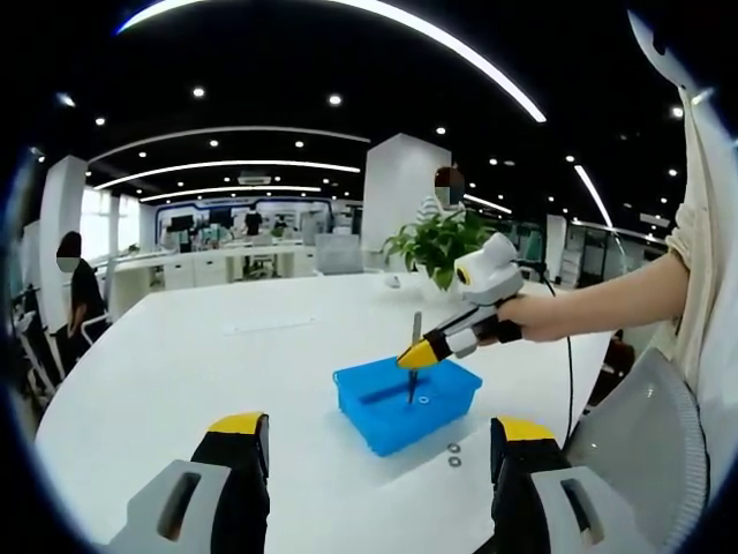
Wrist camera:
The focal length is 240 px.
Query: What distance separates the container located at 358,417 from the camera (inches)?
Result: 9.7 in.
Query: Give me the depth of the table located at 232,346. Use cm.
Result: 43.1 cm.
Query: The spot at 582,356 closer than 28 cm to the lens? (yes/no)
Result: No.
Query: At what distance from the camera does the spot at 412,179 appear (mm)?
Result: 3002 mm.
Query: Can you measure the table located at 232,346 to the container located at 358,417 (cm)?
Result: 34.1 cm.
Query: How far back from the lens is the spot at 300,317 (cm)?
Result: 62.6 cm.
